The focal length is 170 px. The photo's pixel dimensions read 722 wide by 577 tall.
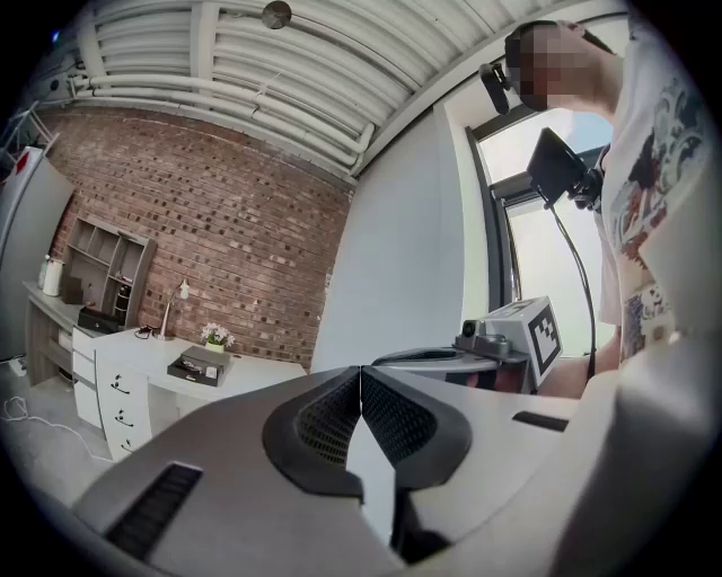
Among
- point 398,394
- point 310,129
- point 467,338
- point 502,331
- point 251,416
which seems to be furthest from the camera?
point 310,129

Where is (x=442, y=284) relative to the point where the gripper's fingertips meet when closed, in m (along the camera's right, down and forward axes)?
(0.274, -0.054, 0.430)

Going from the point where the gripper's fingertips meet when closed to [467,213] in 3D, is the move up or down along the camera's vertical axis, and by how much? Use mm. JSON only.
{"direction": "up", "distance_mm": 321}

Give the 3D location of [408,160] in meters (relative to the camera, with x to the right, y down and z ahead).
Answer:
(0.338, -0.843, 0.980)

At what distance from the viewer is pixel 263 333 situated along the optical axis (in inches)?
45.30

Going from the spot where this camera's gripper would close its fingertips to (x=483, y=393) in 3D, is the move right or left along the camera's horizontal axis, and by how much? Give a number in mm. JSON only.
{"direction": "right", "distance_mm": 43}

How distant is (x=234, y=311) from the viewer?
105.4 cm

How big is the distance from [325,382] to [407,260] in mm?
716

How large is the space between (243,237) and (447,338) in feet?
4.654

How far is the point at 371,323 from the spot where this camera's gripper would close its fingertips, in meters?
0.759

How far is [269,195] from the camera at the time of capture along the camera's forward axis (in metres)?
1.238

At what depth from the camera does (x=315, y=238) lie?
143.3 centimetres

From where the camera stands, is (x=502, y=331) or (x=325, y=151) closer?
(x=502, y=331)

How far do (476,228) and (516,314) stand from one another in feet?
1.990

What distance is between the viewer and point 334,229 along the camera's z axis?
5.037ft

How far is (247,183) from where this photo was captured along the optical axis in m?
1.142

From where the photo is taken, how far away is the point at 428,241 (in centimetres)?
66.0

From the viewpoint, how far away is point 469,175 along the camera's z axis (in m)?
0.661

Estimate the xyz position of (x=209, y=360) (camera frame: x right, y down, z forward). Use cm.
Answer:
(-77.3, 39.1, 66.7)

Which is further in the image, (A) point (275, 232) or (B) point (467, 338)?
(A) point (275, 232)

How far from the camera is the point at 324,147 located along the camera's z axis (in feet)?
4.002

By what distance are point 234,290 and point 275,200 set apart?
31.74 inches

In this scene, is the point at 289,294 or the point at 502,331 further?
the point at 289,294

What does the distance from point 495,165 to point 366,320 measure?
3.980 ft

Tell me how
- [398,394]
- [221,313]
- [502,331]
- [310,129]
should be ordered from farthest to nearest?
[310,129]
[221,313]
[502,331]
[398,394]

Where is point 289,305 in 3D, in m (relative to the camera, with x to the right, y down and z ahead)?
(-0.547, 0.168, 1.274)

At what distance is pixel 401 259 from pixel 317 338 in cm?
95.9
